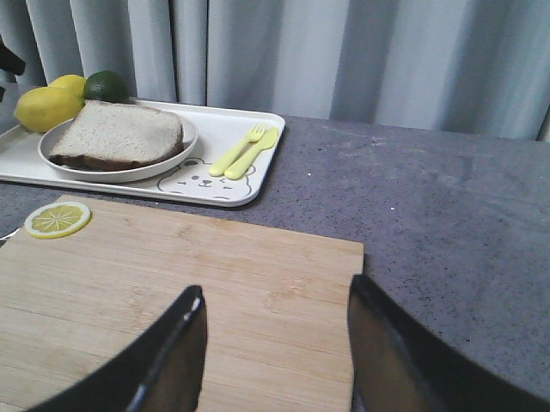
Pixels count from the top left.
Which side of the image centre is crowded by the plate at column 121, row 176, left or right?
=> Left
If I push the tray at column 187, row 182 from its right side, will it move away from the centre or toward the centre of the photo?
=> Away from the centre
